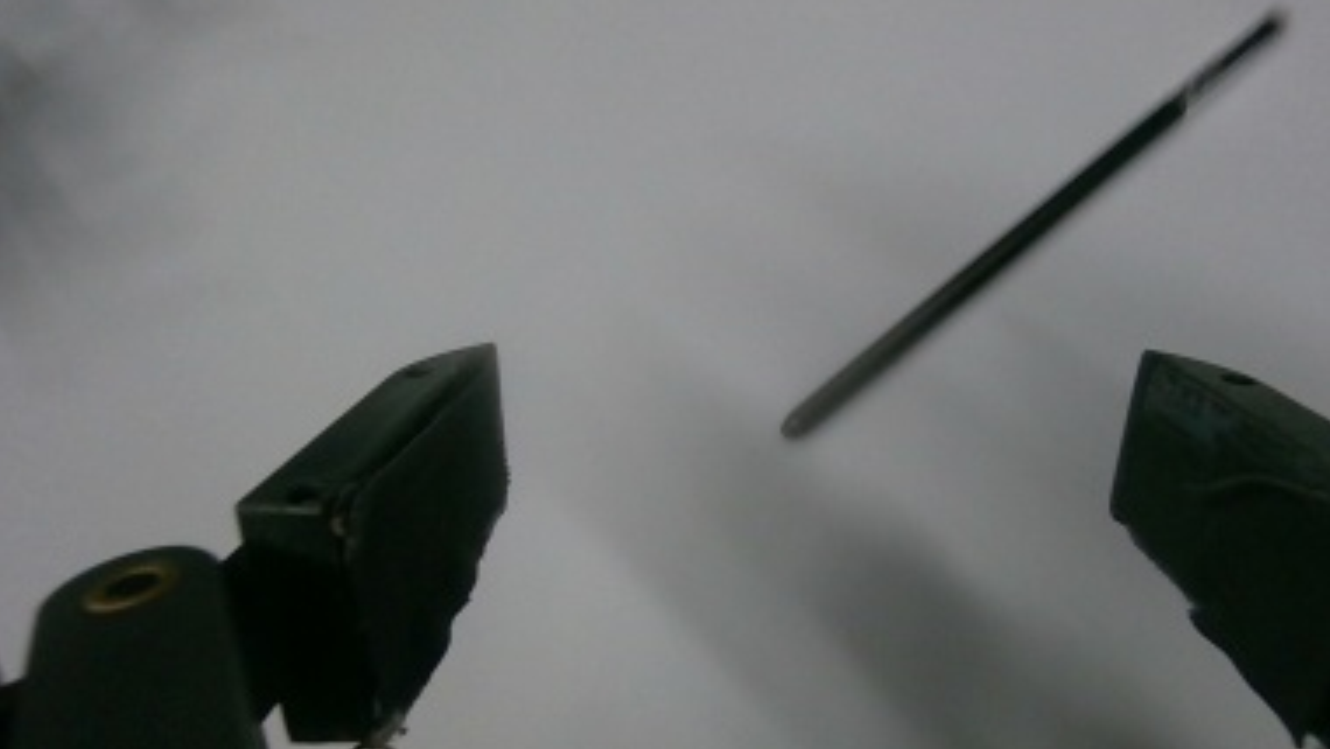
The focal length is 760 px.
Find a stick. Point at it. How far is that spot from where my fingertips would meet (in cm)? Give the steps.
Where the fingertips would meet: pixel (793, 397), depth ≈ 11.2 cm
Stick: pixel (1023, 232), depth ≈ 17.1 cm
Forward = object depth − fingertip depth = 17.1 − 11.2 = 5.9 cm
Right of the fingertips ≈ 5.6 cm
Down from the fingertips ≈ -3.4 cm
Distance = √(forward² + right² + down²) = √(5.9² + 5.6² + (-3.4)²) = 8.8 cm
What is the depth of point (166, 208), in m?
0.26
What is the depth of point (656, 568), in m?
0.16
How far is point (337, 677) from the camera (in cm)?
6.3
